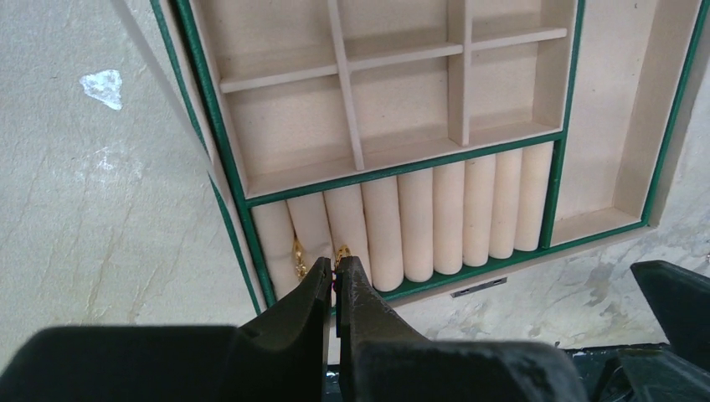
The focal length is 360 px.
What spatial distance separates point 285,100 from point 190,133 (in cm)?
6.4

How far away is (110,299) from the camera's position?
20.3 centimetres

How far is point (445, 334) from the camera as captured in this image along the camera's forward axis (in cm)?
29.0

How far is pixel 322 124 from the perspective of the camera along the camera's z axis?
0.497 ft

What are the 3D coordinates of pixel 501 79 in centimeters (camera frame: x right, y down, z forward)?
(6.5, -5.7, 16.4)

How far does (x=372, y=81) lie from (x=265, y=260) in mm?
89

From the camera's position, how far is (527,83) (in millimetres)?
168

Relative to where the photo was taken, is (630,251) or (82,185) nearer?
(82,185)

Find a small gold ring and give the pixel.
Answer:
[342,251]

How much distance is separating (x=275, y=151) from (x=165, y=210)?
8.2 centimetres

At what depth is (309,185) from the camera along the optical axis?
0.143m

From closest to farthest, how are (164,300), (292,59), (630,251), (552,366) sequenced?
(552,366)
(292,59)
(164,300)
(630,251)

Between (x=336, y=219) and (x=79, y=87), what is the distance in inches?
5.04

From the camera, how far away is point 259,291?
0.157m

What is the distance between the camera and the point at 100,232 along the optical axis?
0.186 m

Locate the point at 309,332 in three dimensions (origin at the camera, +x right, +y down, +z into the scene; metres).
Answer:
(-0.011, 0.026, 0.075)

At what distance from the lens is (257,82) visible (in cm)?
12.6
